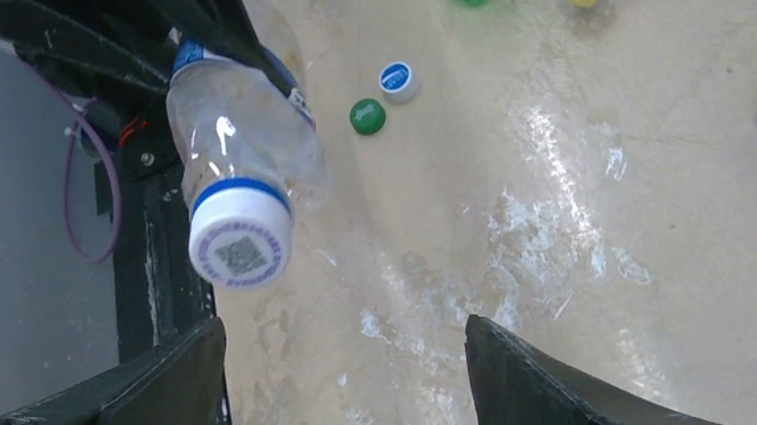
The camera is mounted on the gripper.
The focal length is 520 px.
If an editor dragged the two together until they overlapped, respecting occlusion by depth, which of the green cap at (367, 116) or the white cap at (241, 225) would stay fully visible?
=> The white cap
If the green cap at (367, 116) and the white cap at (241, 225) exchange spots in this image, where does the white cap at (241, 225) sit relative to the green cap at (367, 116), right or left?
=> Right
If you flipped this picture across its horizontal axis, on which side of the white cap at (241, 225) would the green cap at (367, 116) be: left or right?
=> Right
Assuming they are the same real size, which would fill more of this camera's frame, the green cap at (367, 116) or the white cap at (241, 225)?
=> The white cap
